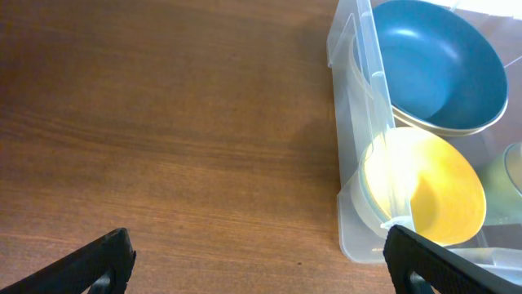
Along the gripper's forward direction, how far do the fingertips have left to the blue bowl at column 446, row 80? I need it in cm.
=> Approximately 31.6 centimeters
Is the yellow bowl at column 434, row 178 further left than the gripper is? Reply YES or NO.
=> NO
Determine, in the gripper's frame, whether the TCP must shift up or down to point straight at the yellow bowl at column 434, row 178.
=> Down
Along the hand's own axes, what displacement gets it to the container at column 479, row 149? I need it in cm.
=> 31.1 centimeters to the right, 9.5 centimeters down, 26.5 centimeters forward
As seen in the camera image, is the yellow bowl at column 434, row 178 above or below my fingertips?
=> Above
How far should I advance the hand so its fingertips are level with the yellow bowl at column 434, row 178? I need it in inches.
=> Approximately 7.1 inches
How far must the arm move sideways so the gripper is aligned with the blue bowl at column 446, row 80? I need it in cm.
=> 26.9 centimeters to the right
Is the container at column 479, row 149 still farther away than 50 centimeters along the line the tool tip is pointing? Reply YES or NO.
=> NO
